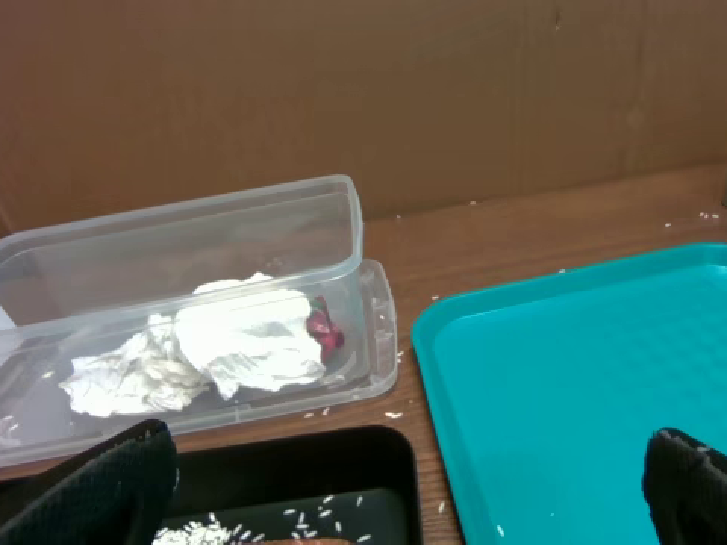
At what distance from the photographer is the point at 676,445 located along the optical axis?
3.16 inches

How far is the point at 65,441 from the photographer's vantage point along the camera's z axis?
362 millimetres

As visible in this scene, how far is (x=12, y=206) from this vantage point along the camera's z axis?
624mm

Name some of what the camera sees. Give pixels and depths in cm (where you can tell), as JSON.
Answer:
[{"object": "bare teal tray", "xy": [653, 348], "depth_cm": 32.8}, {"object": "brown cardboard wall", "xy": [379, 91], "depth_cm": 55.1}, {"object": "clear tub", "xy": [17, 295]}, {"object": "red wrapper", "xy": [323, 329], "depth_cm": 34.1}, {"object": "crumpled white napkin", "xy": [214, 356], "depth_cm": 34.9}, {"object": "black tray", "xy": [365, 453], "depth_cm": 27.0}]

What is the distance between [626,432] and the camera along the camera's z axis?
0.274m

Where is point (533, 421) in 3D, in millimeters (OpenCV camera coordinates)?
(106, 93, 296)

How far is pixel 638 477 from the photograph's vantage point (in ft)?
0.813

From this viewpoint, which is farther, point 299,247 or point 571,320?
point 299,247

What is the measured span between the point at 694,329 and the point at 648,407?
0.093 metres

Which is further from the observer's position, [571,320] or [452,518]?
[571,320]

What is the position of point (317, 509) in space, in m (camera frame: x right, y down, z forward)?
(-0.025, 0.131, 0.275)

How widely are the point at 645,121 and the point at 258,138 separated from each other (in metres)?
0.464

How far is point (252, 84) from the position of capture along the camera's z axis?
0.548 metres

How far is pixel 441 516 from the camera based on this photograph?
25.7 centimetres

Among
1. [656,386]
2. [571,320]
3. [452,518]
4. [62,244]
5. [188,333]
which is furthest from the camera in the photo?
[62,244]

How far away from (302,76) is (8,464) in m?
0.429

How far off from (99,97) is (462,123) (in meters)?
0.401

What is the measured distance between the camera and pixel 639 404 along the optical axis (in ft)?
0.948
